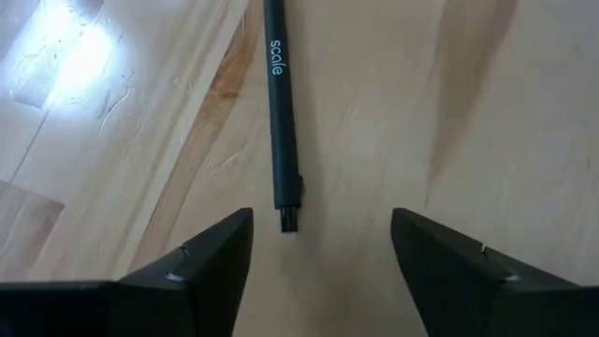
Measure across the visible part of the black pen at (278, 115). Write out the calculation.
Real size: about 1.0 cm
Edge pixels: (270, 116), (293, 115)
Apparent size = sqrt((293 - 270)^2 + (116 - 115)^2) = 23 px
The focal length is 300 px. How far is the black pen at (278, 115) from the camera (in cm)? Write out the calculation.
Distance from the camera = focal length * real size / apparent size = 300 * 1.0 / 23 = 13.0 cm
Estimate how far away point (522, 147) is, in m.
0.121
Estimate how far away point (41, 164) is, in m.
0.147
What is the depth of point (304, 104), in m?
0.139
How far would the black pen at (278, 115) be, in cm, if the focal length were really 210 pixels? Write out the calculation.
Distance from the camera = focal length * real size / apparent size = 210 * 1.0 / 23 = 9.1 cm
